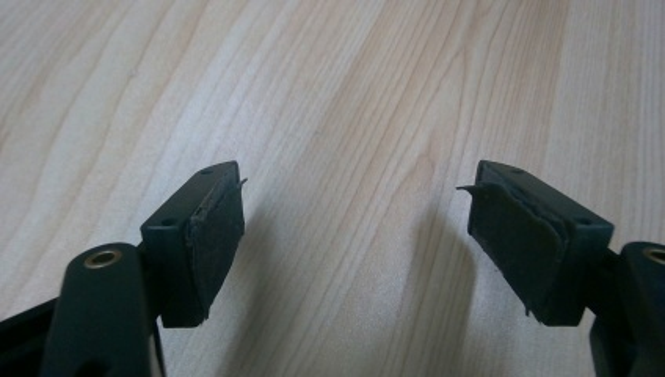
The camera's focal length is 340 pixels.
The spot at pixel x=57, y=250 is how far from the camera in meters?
Approx. 0.102 meters.
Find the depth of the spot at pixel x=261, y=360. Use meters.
Approx. 0.093 meters.
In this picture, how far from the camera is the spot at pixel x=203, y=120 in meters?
Approx. 0.121 meters.
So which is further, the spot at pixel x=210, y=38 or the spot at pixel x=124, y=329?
The spot at pixel x=210, y=38.
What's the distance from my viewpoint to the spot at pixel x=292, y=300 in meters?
Approx. 0.099 meters.
